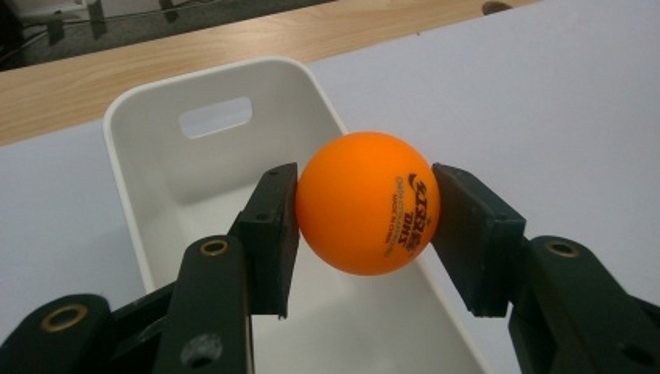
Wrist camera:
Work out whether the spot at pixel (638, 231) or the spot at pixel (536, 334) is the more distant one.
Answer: spot at pixel (638, 231)
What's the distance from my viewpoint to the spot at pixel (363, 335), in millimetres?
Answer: 208
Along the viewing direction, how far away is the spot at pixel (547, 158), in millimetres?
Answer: 292
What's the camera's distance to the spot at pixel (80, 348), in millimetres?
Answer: 50
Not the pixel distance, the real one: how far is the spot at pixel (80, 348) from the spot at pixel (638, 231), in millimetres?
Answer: 355
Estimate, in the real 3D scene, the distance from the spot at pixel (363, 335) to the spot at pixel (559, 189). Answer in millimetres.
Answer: 204
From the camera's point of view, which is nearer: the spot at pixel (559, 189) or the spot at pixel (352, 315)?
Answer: spot at pixel (352, 315)
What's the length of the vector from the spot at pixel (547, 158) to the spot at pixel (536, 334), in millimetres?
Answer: 275
